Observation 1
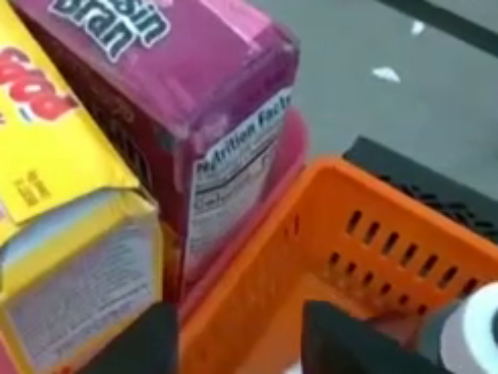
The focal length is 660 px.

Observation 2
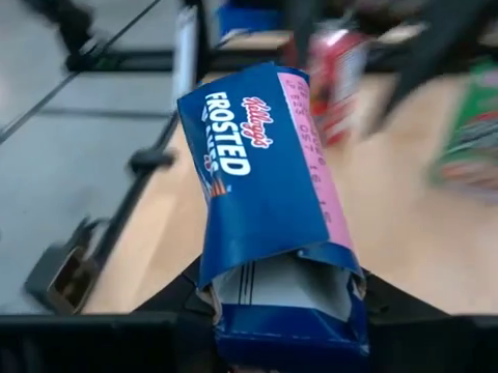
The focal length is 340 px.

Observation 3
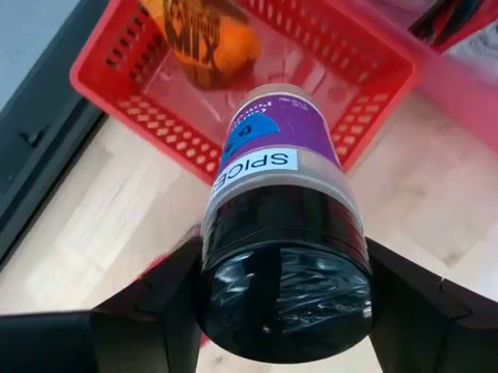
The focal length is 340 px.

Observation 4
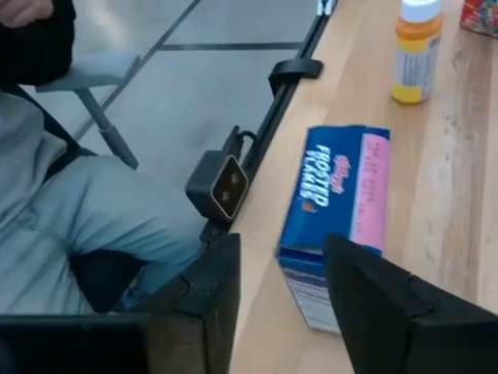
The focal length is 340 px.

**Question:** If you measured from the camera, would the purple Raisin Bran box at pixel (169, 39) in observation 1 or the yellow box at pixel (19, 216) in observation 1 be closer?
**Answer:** yellow box

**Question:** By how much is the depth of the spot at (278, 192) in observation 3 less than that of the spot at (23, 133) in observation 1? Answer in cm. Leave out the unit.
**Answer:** 4.3

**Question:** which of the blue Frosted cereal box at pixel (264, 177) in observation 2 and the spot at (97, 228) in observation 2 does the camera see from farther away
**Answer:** spot at (97, 228) in observation 2

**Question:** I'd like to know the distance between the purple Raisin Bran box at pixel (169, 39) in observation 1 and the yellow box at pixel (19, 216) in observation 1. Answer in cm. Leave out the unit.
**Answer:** 5.6

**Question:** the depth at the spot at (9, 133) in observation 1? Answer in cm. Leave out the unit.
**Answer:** 12.5

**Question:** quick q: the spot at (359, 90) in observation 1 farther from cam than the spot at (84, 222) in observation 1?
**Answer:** Yep.

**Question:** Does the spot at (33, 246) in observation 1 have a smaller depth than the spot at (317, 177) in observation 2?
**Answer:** Nope.

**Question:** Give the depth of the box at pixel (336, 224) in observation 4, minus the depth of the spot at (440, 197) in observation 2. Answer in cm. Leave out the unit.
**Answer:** -23.1

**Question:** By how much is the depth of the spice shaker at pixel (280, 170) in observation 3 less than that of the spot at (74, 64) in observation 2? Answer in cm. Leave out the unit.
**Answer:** 52.4

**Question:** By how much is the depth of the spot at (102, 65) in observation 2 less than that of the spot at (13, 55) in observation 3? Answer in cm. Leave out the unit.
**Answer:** 49.3

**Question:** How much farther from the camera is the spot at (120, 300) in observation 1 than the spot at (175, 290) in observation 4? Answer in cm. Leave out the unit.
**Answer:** 9.1

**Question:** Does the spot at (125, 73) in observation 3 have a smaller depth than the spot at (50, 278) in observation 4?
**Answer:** Yep.

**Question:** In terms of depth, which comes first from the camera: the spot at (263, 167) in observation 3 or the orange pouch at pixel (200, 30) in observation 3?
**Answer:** spot at (263, 167) in observation 3

